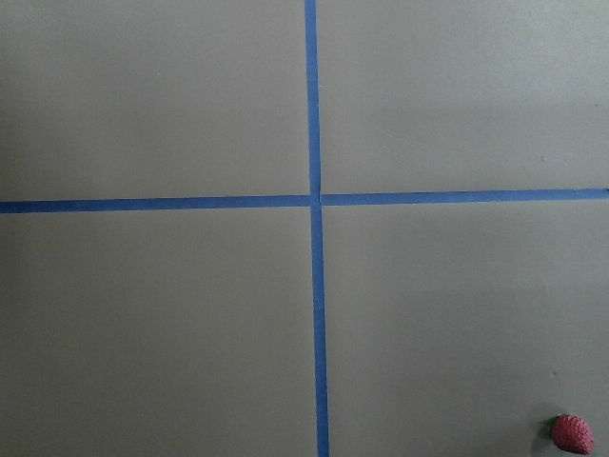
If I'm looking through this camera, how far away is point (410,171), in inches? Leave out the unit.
15.3

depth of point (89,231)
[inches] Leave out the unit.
14.7

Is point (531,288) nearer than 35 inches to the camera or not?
yep

